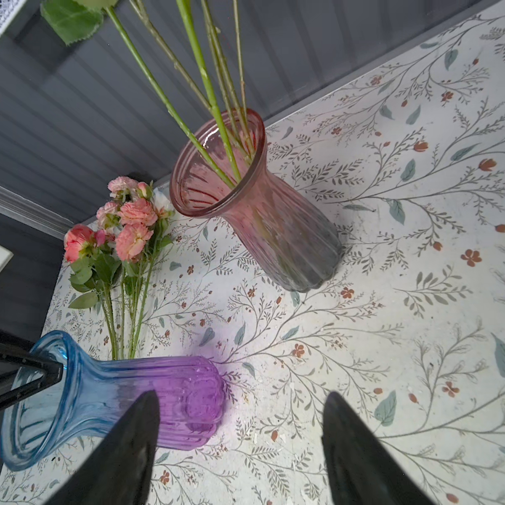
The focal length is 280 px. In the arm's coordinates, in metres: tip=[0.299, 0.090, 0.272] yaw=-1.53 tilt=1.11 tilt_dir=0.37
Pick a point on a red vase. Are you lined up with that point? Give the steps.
Red vase: at (290, 237)
Where the gripper would land if lowered vertically: (378, 419)
Gap right in the picture ≈ -0.028 m
Gap up in the picture ≈ 0.149 m
Picture right, in the arm's axes = (cos(yaw), sin(yaw)) = (cos(-1.53), sin(-1.53)) = (0.041, -0.999)
Picture up, in the arm's axes = (-sin(yaw), cos(yaw)) = (0.999, 0.041)
Move = gap right · picture right + gap up · picture up = -0.028 · (0.041, -0.999) + 0.149 · (0.999, 0.041) = (0.148, 0.034) m
Target = tip + move = (0.299, 0.090) + (0.148, 0.034) = (0.447, 0.124) m
Distance to move = √(0.148² + 0.034²) = 0.152 m
Lined up (within 0.02 m)? 0.152 ≥ 0.02, so no
